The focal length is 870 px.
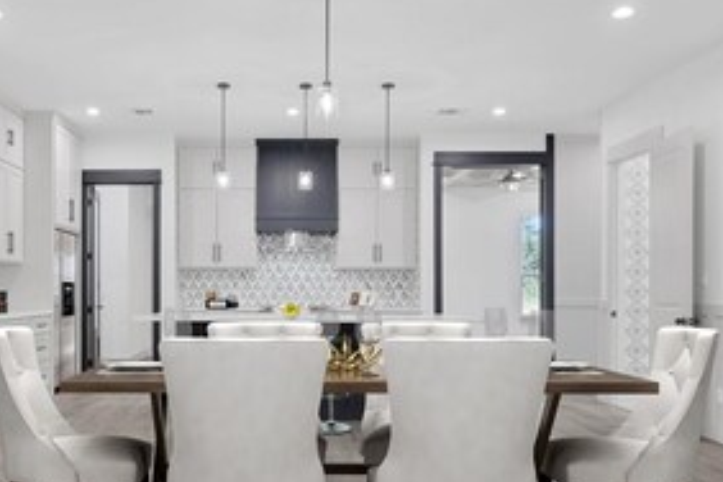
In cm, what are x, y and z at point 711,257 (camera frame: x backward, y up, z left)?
(-632, -13, -240)

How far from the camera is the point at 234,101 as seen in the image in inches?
307

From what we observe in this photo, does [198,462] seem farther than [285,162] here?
No

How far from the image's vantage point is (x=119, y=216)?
11113 mm

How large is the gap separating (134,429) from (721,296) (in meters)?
4.27

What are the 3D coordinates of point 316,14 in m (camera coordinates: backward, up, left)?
(-5.42, 1.37, 0.29)

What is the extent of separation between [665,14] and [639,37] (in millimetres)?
499

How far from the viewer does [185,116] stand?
8390 millimetres

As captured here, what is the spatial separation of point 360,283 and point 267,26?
481 cm

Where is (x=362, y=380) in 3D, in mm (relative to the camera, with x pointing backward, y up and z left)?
(-2864, -463, 2)

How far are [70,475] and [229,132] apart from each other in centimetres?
663

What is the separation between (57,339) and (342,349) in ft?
18.2

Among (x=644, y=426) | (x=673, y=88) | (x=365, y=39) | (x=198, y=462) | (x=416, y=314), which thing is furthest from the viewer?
(x=416, y=314)

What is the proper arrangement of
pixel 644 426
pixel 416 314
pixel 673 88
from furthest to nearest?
pixel 416 314 > pixel 673 88 > pixel 644 426

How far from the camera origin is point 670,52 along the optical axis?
656 centimetres

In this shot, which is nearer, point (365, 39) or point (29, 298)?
point (365, 39)

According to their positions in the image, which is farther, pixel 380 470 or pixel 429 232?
pixel 429 232

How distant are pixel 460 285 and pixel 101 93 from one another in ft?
19.7

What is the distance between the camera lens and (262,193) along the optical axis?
9.61 meters

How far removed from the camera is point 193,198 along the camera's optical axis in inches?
382

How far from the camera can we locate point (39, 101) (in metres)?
7.68

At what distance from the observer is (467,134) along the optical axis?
9617 millimetres

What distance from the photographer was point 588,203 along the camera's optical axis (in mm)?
9768
